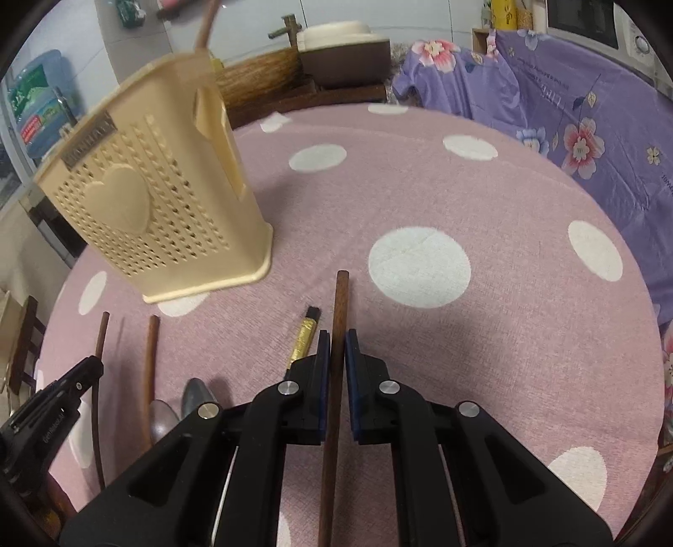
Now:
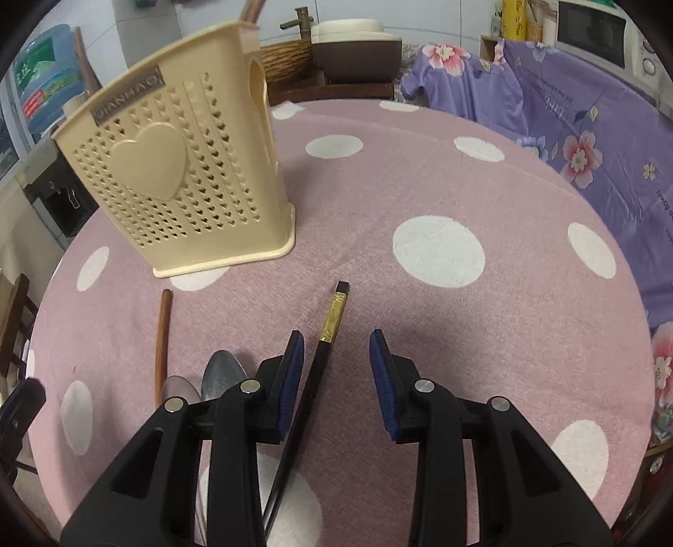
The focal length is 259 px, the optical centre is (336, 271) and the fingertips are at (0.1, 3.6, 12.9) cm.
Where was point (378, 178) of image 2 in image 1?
[360, 189]
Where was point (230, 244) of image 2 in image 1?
[206, 271]
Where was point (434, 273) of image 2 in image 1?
[412, 293]
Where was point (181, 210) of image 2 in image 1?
[155, 242]
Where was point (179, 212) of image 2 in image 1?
[154, 244]
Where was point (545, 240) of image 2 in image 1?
[542, 243]
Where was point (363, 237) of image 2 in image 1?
[338, 257]
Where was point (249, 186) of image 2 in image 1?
[212, 216]
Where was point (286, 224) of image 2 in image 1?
[261, 248]
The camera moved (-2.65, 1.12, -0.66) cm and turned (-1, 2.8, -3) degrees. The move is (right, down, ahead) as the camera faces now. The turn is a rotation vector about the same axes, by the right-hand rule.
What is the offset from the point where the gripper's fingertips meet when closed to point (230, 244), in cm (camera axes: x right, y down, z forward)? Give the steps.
Same point in image 1: (206, 271)
Lens distortion: too large to triangulate
Depth ≈ 17.2 cm
Right of the camera ≈ -7.5 cm
Down from the camera ≈ -1.9 cm
Offset = (right, down, depth) - fingertips = (-7.5, -1.9, 17.2) - (0.1, 3.6, 12.9) = (-7.6, -5.5, 4.3) cm
Is that point where the fingertips would close? no
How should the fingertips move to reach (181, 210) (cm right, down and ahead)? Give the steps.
Same point in image 1: (155, 242)
Lens distortion: too large to triangulate
Depth ≈ 14.0 cm
Right of the camera ≈ -9.9 cm
Down from the camera ≈ -3.9 cm
Offset = (right, down, depth) - fingertips = (-9.9, -3.9, 14.0) - (0.1, 3.6, 12.9) = (-10.0, -7.5, 1.1) cm
Is that point where the fingertips would close? no
